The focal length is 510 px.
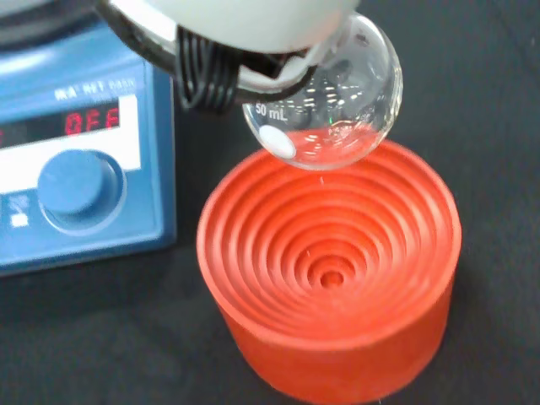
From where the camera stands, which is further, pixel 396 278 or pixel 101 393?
pixel 101 393

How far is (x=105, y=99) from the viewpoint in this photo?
258mm

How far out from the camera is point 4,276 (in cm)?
26.1

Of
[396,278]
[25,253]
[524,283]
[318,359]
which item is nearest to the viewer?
[318,359]

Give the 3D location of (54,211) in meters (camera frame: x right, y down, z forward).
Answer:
(-0.096, 0.004, 0.229)

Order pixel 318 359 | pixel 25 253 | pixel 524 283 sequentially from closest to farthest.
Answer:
pixel 318 359
pixel 524 283
pixel 25 253

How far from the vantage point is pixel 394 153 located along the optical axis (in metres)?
0.20

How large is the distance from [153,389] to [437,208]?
5.25 inches

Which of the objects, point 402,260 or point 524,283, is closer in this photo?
point 402,260

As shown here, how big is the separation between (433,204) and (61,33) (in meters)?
0.22

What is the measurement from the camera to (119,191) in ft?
0.78

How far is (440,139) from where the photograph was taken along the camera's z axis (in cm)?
27.0

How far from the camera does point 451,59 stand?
1.013 feet

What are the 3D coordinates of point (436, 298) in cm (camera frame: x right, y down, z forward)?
(5.1, 3.0, 16.3)

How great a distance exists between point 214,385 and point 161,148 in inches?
4.39

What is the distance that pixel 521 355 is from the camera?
196 millimetres

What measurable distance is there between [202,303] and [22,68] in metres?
0.16

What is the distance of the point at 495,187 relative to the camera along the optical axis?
245mm

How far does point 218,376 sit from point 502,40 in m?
0.25

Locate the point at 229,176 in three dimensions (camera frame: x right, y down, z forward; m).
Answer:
(-0.017, -0.011, 0.208)

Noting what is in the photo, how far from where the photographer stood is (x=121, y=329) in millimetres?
232

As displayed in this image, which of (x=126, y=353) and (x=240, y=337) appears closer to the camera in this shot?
(x=240, y=337)

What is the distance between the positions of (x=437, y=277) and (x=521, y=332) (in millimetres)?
59
